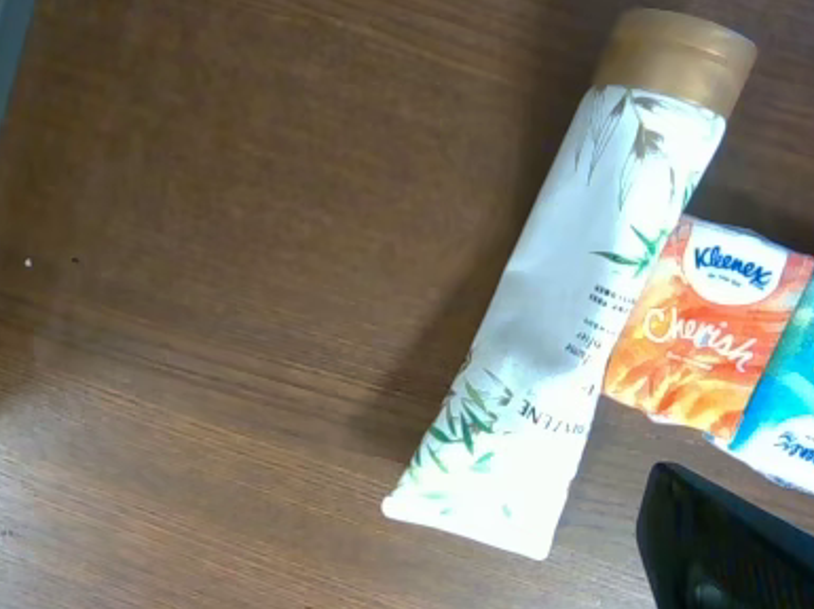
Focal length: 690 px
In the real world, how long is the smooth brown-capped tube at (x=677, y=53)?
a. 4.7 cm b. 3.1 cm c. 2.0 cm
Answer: a.
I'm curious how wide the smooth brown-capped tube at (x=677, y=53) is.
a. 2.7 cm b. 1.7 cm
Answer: a.
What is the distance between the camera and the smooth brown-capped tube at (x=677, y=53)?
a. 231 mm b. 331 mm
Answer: a.
